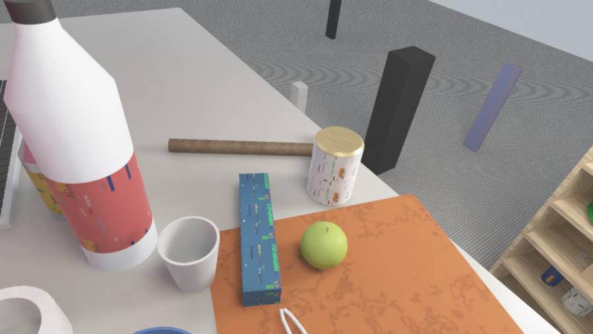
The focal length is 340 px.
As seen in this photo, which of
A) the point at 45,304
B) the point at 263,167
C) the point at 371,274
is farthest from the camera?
the point at 263,167

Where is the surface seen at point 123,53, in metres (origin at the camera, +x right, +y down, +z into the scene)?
(-0.453, -0.297, 0.896)

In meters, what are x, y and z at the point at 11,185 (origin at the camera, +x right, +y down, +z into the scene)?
(-0.421, 0.028, 0.505)

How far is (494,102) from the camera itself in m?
1.968

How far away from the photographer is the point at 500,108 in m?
1.966

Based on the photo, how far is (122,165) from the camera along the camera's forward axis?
0.354 meters

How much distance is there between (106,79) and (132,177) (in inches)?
4.33

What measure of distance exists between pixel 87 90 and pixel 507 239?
6.085 feet

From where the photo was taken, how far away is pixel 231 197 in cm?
54.7

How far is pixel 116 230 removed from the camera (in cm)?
38.9

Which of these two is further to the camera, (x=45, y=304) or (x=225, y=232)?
(x=225, y=232)

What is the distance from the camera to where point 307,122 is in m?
0.729

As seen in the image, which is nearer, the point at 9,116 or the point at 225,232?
the point at 225,232

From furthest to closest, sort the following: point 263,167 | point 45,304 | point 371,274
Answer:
point 263,167 > point 371,274 > point 45,304

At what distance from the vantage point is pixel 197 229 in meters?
0.420

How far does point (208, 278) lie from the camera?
40.9cm

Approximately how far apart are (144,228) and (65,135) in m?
0.166

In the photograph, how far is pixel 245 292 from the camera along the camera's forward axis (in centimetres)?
39.0

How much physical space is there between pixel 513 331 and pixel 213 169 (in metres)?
0.487

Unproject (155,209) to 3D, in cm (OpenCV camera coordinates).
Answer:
(-21.2, 6.4, 51.4)

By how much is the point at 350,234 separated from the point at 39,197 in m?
0.468

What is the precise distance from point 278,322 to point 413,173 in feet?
5.591
